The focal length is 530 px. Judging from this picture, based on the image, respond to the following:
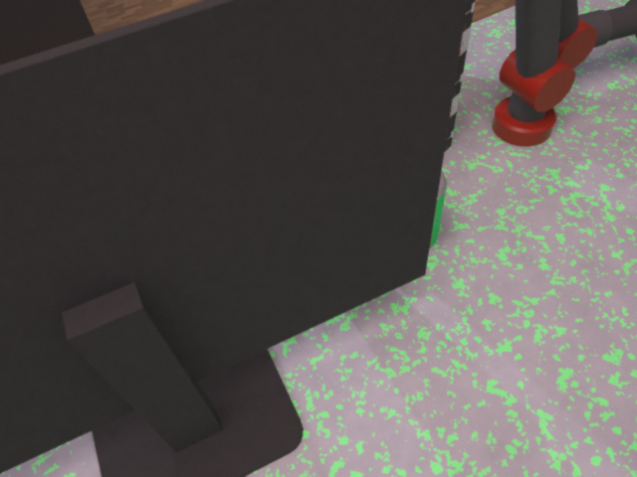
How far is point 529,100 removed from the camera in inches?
30.59

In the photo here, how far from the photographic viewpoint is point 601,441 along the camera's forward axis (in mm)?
568

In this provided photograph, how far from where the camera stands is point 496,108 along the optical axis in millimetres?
854

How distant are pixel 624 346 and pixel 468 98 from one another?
0.481m

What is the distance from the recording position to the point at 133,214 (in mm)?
349

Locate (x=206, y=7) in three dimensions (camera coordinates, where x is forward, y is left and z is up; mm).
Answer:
(274, 58, 120)

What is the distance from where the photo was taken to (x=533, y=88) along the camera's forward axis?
758 millimetres

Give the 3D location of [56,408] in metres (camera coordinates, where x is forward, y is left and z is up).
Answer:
(0.467, 0.233, -0.151)

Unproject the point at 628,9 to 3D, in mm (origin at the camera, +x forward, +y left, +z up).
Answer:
(837, -482, 357)

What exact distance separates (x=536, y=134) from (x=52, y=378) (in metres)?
0.728

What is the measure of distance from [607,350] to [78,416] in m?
0.580

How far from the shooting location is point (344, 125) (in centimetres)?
37.9

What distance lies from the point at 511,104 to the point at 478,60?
203mm

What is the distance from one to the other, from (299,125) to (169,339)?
0.731ft

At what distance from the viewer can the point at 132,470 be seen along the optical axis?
1.878 ft

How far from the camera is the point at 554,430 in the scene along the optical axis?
1.896ft

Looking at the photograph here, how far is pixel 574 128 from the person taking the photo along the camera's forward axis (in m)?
0.860
